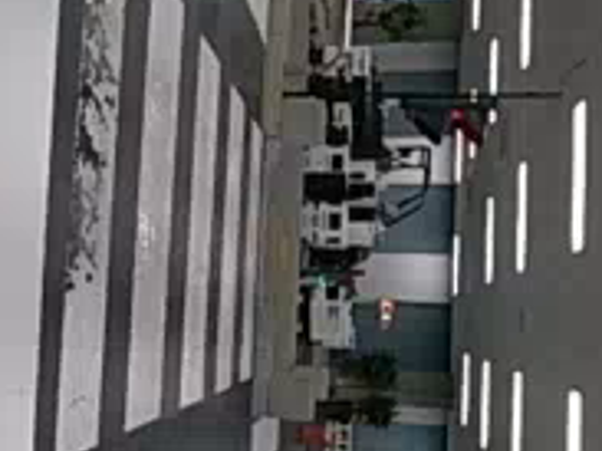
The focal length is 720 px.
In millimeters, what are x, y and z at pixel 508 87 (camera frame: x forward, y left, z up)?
(10022, -2599, 1776)

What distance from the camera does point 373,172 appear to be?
10.200m

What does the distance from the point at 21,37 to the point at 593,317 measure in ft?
19.403

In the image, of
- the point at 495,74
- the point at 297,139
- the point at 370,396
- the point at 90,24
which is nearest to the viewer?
the point at 90,24

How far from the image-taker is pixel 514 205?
30.712ft

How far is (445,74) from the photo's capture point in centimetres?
1393.4

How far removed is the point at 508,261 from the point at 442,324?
502.3 centimetres

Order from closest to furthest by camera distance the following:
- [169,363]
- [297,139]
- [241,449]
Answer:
[169,363] → [241,449] → [297,139]

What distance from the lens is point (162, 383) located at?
3.686 meters

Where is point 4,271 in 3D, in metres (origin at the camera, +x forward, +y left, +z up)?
(0.603, 0.264, -0.041)

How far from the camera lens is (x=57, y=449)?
2414 mm

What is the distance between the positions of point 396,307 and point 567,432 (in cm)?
812.1

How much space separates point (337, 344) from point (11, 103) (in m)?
9.270

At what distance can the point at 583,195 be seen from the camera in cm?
637.5

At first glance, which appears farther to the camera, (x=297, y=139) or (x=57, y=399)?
(x=297, y=139)

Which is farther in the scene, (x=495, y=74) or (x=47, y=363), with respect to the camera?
(x=495, y=74)

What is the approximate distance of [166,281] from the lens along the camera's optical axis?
146.96 inches

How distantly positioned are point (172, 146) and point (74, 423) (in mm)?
1693

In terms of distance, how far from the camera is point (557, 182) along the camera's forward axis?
734.1 centimetres

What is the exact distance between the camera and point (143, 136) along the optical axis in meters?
3.302

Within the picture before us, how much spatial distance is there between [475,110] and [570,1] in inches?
56.50

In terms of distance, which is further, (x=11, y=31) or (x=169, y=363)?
(x=169, y=363)

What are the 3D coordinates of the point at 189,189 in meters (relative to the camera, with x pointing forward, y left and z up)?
(4.158, 0.664, 0.211)
